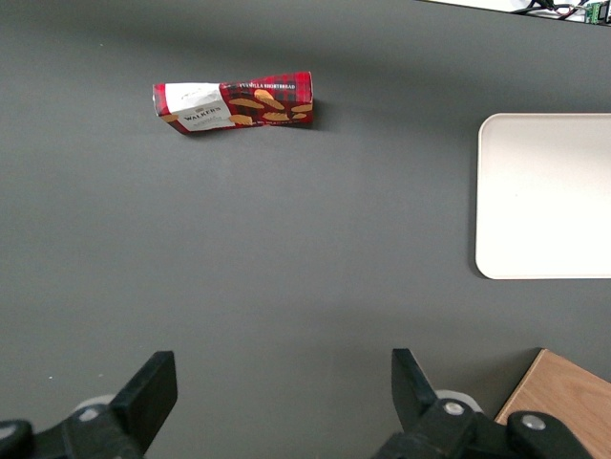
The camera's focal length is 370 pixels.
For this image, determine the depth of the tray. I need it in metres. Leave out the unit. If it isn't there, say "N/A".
0.600
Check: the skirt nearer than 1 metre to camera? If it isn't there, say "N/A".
N/A
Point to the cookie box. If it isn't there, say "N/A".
(234, 102)
